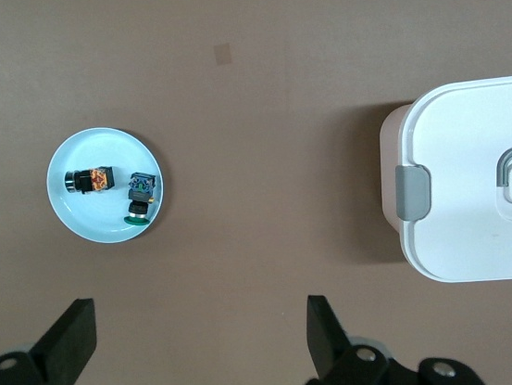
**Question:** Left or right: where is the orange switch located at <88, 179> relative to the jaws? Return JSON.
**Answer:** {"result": "left"}

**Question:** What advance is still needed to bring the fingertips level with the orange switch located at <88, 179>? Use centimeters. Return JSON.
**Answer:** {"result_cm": 38.3}

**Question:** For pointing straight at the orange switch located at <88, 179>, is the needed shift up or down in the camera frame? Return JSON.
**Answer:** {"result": "up"}

